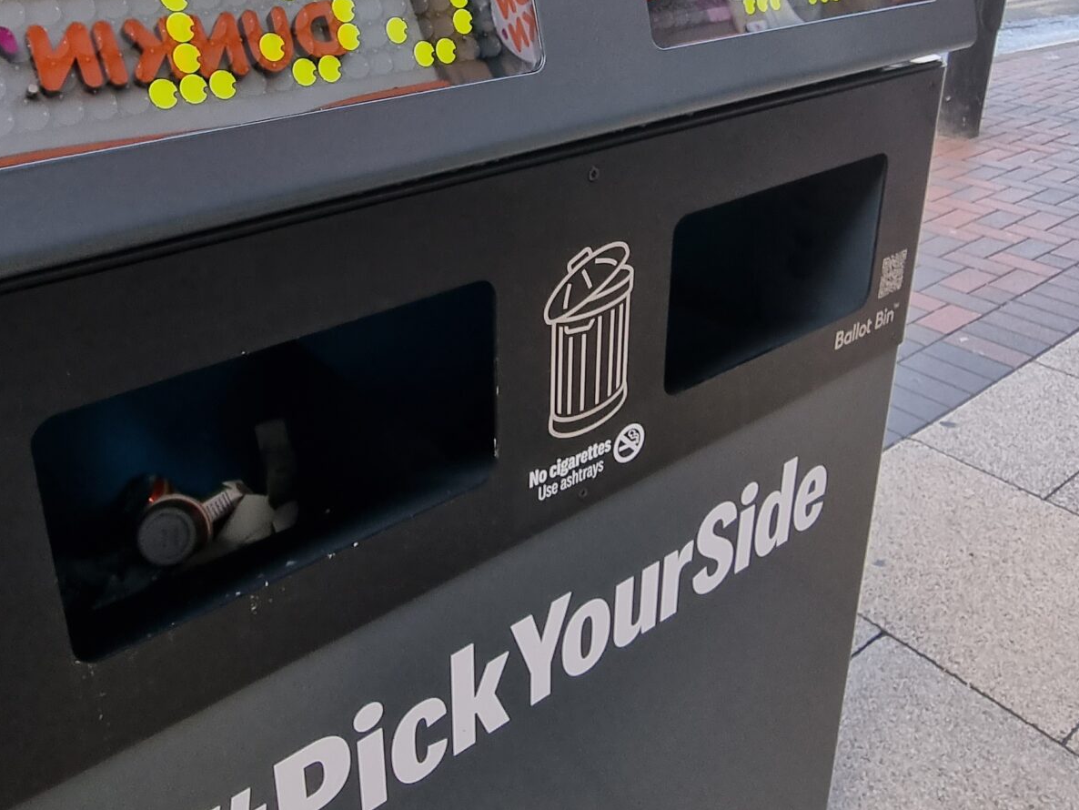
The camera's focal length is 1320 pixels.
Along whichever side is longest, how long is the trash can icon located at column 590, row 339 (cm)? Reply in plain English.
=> I'd put the trash can icon located at column 590, row 339 at 13.4 cm.
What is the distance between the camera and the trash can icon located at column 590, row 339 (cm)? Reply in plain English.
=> 95.1 cm.
